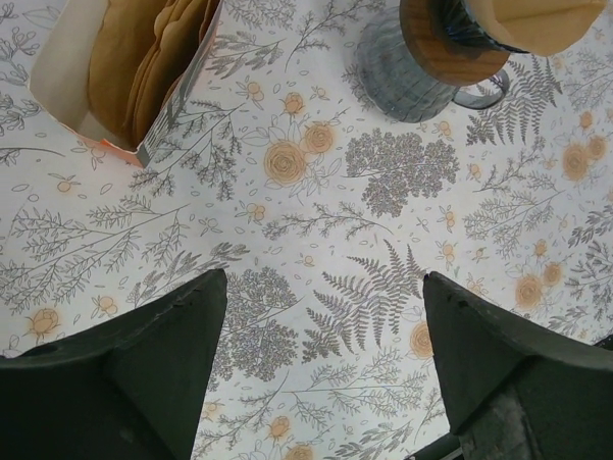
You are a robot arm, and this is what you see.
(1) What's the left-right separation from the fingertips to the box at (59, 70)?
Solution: From here, 14.7 cm left.
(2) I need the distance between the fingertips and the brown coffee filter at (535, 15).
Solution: Approximately 25.5 cm.
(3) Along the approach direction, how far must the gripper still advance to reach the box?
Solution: Estimated 12.4 cm.
